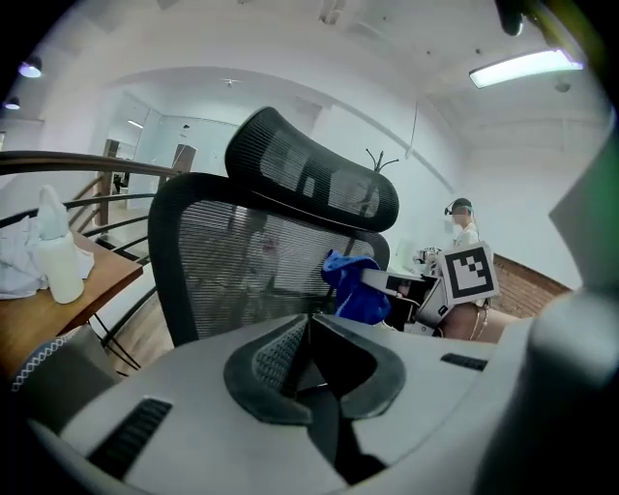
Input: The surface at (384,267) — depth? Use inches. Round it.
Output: about 16 inches
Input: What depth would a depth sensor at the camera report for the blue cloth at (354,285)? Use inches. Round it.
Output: about 9 inches
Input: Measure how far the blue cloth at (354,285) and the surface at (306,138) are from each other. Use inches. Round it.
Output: about 11 inches
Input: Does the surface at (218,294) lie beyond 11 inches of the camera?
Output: no
